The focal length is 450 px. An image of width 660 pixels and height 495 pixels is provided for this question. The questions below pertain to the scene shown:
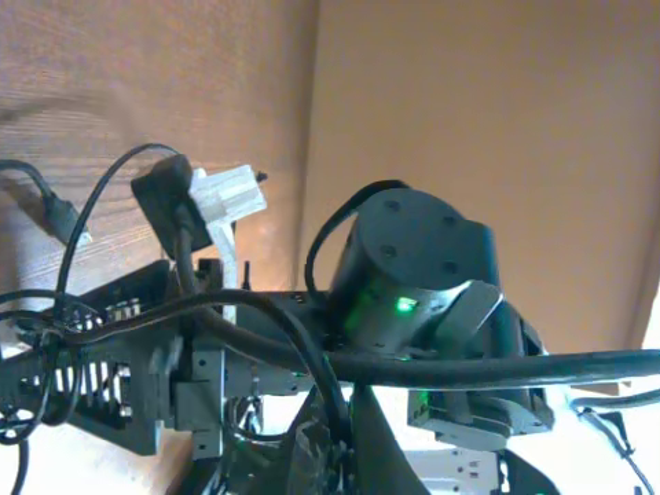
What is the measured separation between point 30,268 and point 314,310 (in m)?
0.149

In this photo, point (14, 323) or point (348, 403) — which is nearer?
point (348, 403)

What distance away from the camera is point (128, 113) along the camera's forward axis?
30.5 cm

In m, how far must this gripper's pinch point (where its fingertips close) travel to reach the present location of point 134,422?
0.148

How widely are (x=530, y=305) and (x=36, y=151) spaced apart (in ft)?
3.272

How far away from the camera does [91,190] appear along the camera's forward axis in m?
0.278

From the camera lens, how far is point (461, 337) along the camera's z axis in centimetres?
21.3

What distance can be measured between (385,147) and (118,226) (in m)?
0.712

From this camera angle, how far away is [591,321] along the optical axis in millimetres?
1003

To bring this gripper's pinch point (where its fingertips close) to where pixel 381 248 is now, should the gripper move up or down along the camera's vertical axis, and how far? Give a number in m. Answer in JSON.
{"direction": "up", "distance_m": 0.034}

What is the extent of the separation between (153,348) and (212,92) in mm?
309

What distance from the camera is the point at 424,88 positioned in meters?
0.914

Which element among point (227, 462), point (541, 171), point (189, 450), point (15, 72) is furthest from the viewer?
point (541, 171)

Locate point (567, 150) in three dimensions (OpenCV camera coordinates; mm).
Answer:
(507, -207, 925)

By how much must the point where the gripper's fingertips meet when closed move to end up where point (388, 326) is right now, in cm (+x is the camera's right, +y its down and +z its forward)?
(2.2, 0.1, 10.2)

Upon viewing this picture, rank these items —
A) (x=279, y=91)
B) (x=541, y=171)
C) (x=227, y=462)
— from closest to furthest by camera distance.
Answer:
(x=227, y=462)
(x=279, y=91)
(x=541, y=171)

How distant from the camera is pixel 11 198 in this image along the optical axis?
0.221 m

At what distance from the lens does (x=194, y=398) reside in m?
0.199

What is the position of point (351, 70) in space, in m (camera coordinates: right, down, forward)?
(0.045, -0.363, 0.915)

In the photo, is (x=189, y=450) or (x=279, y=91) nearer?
(x=189, y=450)

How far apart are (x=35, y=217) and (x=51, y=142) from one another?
41mm

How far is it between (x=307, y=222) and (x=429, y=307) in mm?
816

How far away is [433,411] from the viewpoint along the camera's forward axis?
23.6 cm

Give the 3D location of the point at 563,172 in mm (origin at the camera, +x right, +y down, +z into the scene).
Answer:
(504, -162, 936)

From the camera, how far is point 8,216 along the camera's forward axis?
0.221 m

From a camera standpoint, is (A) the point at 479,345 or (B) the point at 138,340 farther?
(A) the point at 479,345

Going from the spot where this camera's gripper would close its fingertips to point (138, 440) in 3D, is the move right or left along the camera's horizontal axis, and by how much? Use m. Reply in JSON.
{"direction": "left", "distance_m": 0.090}
